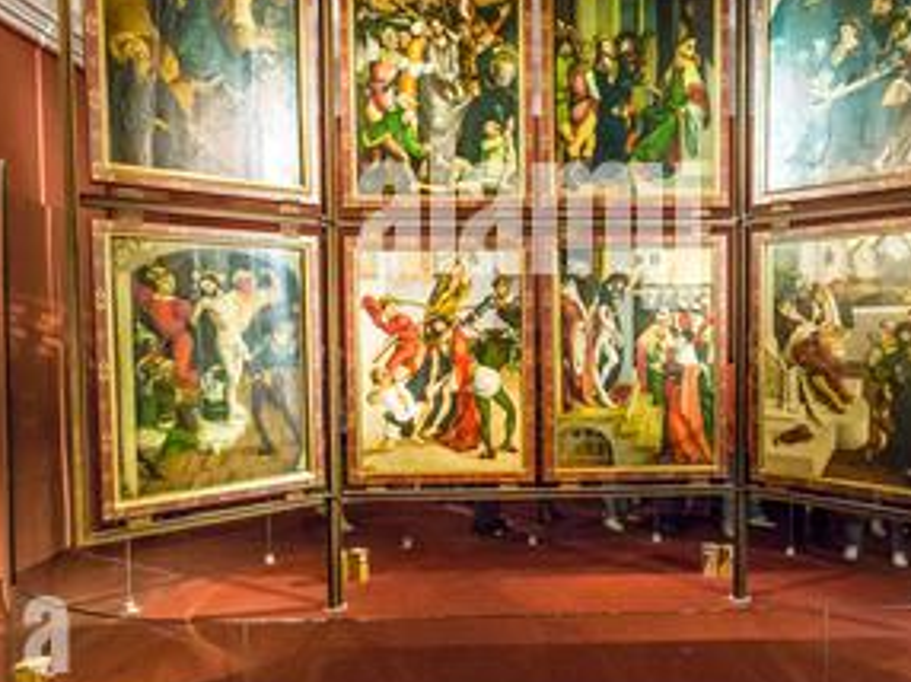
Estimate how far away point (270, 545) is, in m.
3.787
